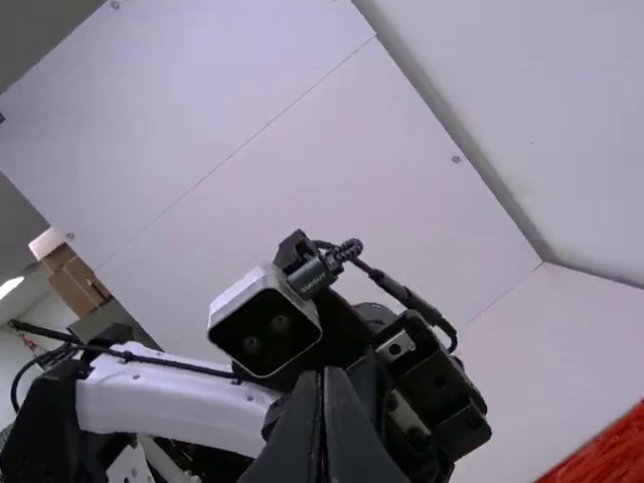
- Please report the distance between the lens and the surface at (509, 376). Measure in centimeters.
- Looks like 65.2 centimeters.
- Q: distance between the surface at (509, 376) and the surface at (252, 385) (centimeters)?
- approx 51.4 centimeters
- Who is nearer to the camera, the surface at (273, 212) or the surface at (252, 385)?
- The closer one is the surface at (252, 385).
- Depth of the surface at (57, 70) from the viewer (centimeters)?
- It's 79.0 centimeters away.
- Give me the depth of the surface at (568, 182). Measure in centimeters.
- Approximately 64.3 centimeters.
